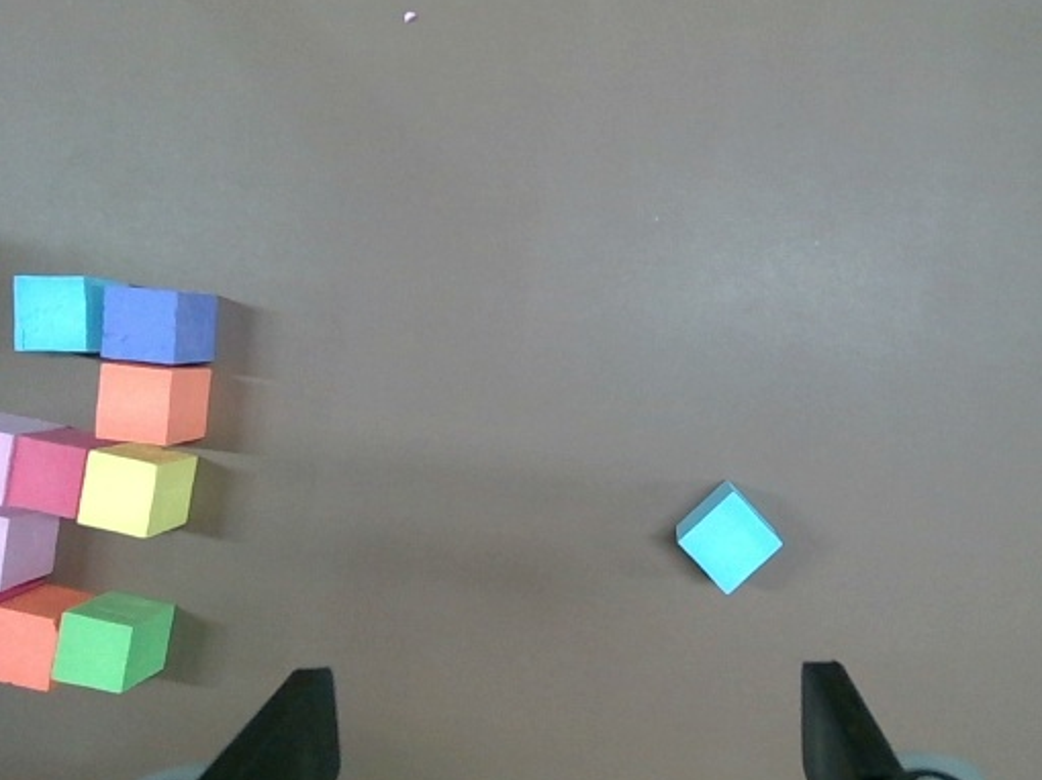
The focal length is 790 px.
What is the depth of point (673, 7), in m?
0.661
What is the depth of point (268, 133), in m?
0.679
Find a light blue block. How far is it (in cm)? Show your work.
Position in the image: (58, 307)
Opposite edges: (15, 314), (101, 314)
Size in pixels = 101 − 15 = 86 px
Real size ≈ 6.8 cm
Depth = focal length × real size ÷ size in pixels = 790 × 6.8 ÷ 86 = 62.5 cm
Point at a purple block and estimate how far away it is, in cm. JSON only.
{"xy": [9, 542], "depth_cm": 64.8}
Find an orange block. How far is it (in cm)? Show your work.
Position in the image: (27, 623)
Opposite edges: (21, 685), (46, 584)
Size in pixels = √((46 − 21)² + (685 − 584)²) = 104 px
Real size ≈ 8.4 cm
Depth = focal length × real size ÷ size in pixels = 790 × 8.4 ÷ 104 = 63.8 cm
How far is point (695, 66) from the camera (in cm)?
66.3
